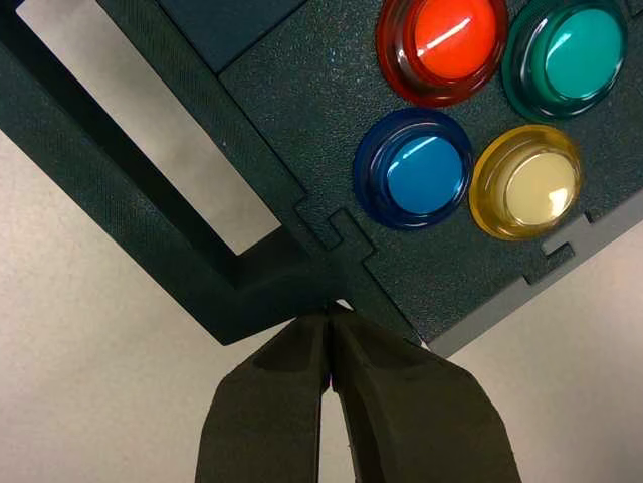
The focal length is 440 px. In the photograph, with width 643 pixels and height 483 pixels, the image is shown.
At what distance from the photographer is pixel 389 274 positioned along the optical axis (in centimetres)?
13.1

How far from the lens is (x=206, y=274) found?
4.61 inches

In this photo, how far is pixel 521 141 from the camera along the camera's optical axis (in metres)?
0.12

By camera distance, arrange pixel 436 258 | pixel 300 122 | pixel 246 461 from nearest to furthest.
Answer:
pixel 246 461, pixel 300 122, pixel 436 258

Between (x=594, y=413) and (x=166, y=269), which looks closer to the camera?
(x=166, y=269)

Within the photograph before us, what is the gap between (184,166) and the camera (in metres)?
0.19

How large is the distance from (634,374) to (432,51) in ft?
0.94

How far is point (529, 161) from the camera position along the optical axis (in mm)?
117

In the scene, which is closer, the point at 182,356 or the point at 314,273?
the point at 314,273

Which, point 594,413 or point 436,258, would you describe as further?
point 594,413

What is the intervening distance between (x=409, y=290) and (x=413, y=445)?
68mm

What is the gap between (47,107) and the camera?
0.09 m

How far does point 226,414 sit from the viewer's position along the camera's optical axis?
72 millimetres

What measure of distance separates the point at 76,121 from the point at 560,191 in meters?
0.12

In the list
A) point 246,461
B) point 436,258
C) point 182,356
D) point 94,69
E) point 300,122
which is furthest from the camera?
point 182,356

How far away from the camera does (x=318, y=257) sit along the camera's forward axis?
12.3 centimetres

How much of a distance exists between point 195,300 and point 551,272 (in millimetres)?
111

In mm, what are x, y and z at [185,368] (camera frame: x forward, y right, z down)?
(227, -72, 68)

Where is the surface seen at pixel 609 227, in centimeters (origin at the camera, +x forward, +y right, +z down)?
(14.2, 9.1, -0.4)

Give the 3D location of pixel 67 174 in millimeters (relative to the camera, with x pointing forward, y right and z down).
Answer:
(100, -61, -16)

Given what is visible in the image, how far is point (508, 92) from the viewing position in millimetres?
114

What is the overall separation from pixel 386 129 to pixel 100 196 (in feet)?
0.24

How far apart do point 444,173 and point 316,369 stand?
0.198 ft
